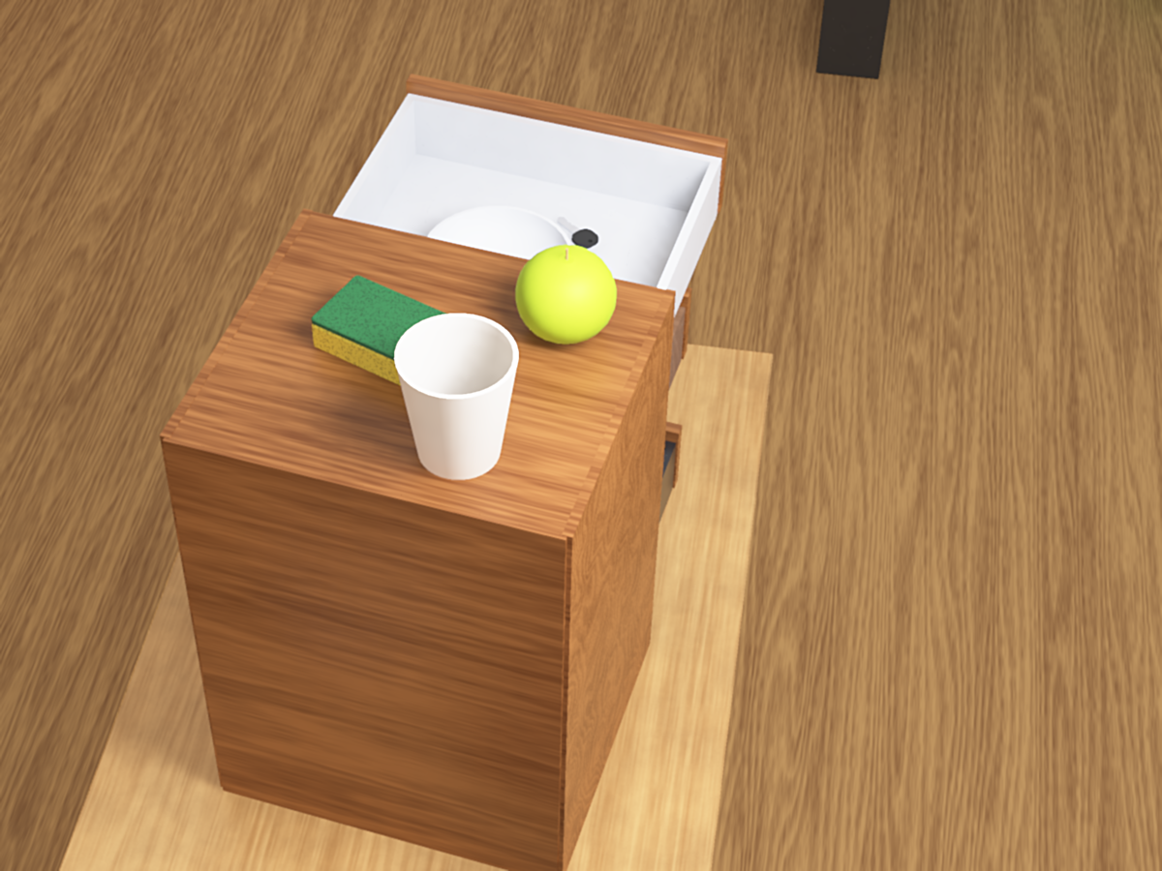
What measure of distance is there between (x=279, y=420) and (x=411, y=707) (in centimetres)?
28.4

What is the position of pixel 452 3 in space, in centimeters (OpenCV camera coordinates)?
(-25.2, -84.9, 411.8)

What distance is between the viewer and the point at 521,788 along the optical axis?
176.3 centimetres

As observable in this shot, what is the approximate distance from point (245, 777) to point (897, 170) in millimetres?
2229

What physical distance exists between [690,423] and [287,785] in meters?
0.630

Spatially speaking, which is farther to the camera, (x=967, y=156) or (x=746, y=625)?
(x=967, y=156)

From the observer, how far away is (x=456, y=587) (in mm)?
1601

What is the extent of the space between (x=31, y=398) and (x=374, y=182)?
5.306ft

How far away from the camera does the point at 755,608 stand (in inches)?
120.42

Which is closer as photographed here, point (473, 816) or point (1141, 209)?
point (473, 816)

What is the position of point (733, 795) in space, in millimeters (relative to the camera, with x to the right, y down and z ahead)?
(206, 486, 2828)

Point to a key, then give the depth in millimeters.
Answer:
(579, 234), 1891 millimeters

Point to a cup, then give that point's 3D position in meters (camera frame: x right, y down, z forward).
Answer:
(457,370), at (-0.093, -0.049, 1.573)

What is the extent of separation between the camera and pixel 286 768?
185.4 cm

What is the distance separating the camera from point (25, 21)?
13.262ft

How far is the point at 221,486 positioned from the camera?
160.2cm

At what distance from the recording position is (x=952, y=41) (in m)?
4.066

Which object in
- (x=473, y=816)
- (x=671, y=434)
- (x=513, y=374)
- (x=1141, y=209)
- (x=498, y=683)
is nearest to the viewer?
(x=513, y=374)

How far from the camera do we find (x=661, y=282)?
5.775 feet
